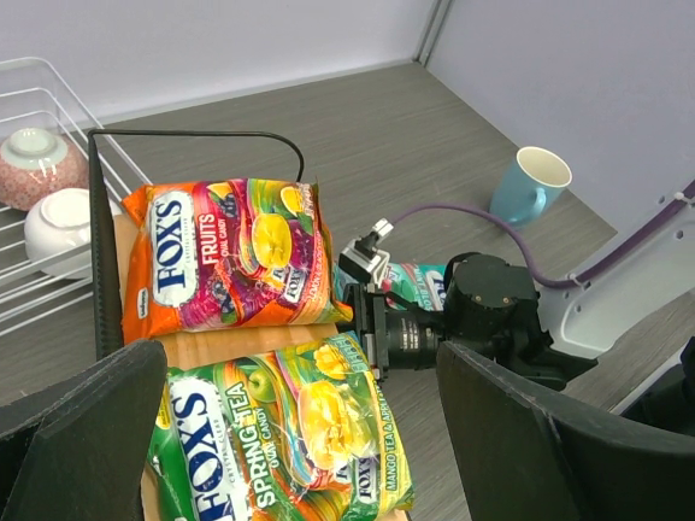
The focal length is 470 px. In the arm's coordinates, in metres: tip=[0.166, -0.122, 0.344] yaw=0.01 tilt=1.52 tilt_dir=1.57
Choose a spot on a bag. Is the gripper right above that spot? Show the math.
Bag: at (276, 451)
Where the gripper would land: (259, 475)
Offset right in the image ~ 0.009 m
Offset up in the image ~ 0.013 m
Image right, in the arm's axes = (cos(yaw), sin(yaw)) = (cos(0.01), sin(0.01)) = (1.000, 0.010)
Image up, in the arm's axes = (-sin(yaw), cos(yaw)) = (-0.010, 1.000)
Move = offset right * image right + offset up * image up = 0.009 * (1.000, 0.010) + 0.013 * (-0.010, 1.000) = (0.009, 0.013) m
Goal = tip + move = (0.166, -0.122) + (0.009, 0.013) = (0.175, -0.109) m
Length of the move = sqrt(0.009**2 + 0.013**2) = 0.016 m
Lined up (within 0.02 m)? 0.016 < 0.02, so yes
